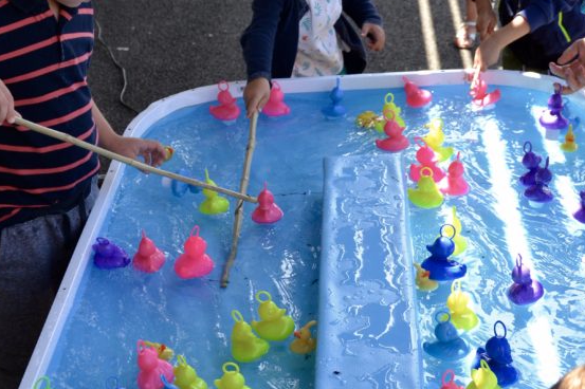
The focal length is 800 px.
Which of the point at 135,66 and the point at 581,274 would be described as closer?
the point at 581,274

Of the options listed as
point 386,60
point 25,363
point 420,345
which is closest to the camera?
point 420,345

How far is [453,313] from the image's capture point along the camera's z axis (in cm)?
116

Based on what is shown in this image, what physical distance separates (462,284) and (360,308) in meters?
0.18

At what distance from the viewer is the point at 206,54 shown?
2.82m

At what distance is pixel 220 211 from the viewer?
4.67 feet

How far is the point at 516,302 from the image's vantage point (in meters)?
1.18

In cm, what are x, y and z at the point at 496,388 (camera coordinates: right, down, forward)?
(27, 26, 105)

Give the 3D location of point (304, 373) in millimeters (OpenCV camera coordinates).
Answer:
(16, 248, 1105)

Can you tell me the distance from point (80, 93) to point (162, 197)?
27 cm

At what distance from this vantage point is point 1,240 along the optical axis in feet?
4.10

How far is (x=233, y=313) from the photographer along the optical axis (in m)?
1.19

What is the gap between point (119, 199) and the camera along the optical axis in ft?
4.75

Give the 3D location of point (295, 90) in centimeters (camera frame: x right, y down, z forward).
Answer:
(1, -22, 168)

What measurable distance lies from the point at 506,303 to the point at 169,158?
686 millimetres

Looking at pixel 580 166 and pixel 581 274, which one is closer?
pixel 581 274

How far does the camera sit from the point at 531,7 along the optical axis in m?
1.69

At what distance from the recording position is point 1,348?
134 centimetres

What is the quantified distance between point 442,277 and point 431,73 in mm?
590

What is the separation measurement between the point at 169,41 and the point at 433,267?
1.92 metres

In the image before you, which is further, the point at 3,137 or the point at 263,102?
the point at 263,102

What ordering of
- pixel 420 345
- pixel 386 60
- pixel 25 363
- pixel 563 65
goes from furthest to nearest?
pixel 386 60 > pixel 563 65 > pixel 25 363 > pixel 420 345

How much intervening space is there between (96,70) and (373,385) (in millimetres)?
1973
